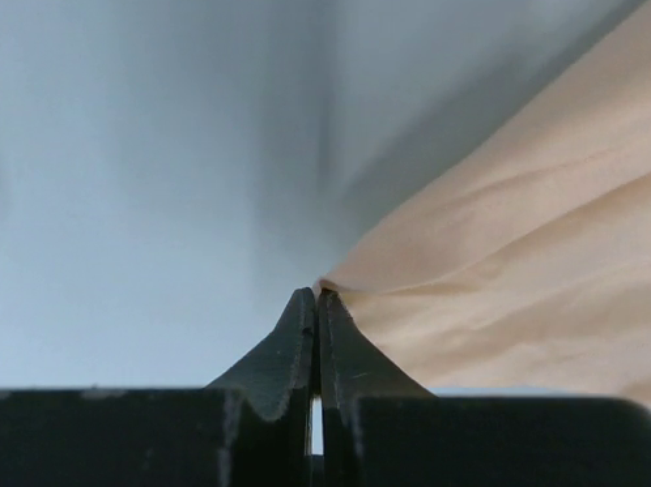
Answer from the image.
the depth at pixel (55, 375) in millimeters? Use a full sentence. Pixel (55, 375) is at a depth of 207 mm.
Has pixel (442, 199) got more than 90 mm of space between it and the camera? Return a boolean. true
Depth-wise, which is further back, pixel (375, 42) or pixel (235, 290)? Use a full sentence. Of the two, pixel (375, 42) and pixel (235, 290), the farther is pixel (235, 290).
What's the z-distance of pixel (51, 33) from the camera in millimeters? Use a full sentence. From where the picture was taken, pixel (51, 33) is about 143 mm away.
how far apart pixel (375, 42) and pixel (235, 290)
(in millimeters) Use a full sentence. distance from pixel (375, 42) to pixel (235, 290) is roughly 96 mm
